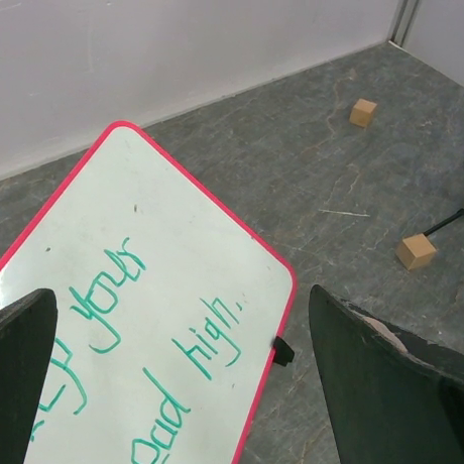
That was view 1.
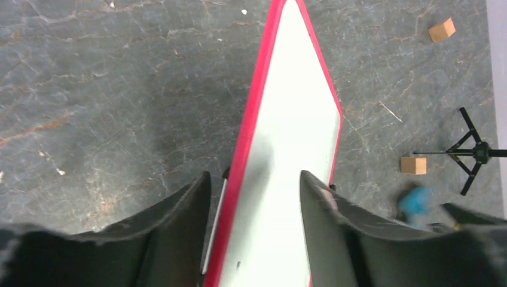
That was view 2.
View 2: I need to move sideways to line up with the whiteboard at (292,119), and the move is three centimetres to the right.
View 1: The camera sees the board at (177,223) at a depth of forty-four centimetres.
